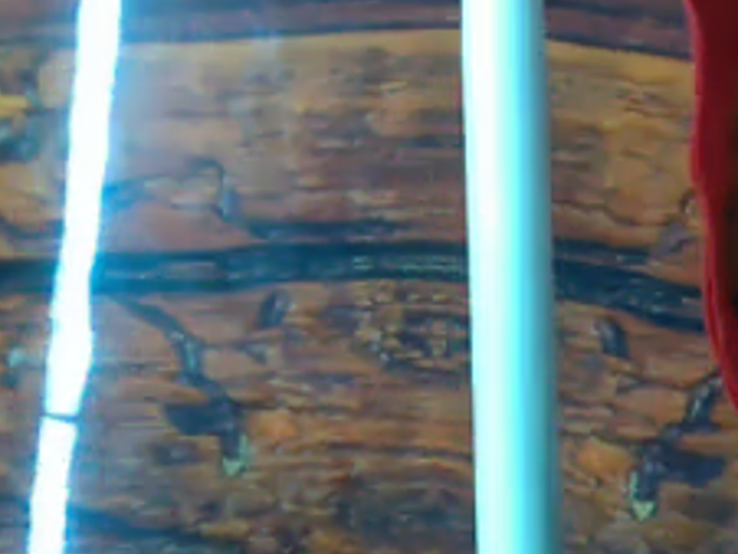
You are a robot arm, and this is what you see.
Q: 700 mm: is pixel (44, 408) farther than that from the camera? Yes or no?
A: no
Q: Between pixel (44, 408) and pixel (178, 277), what's the distance, in millimetres? Leave out the unit.
A: 52
Q: Could you estimate how far pixel (660, 535) is from the camera, in millimetres? Leave out the unit.
A: 346
Q: How far off is pixel (165, 109) from whoever took this picture, in millimetres? Leave out the unit.
A: 378
Q: Determine whether pixel (60, 116) is located at a distance greater than 700 mm from the camera. Yes or no?
A: no
Q: What depth does the camera see pixel (178, 277) at, in millimetres? Leave out the unit.
A: 380
Q: Is pixel (227, 437) less than 900 mm away from where the picture was taken? Yes or no?
A: yes
Q: Where along the depth axis is pixel (290, 263), counting from the camera, in millimetres? Leave out the unit.
A: 370
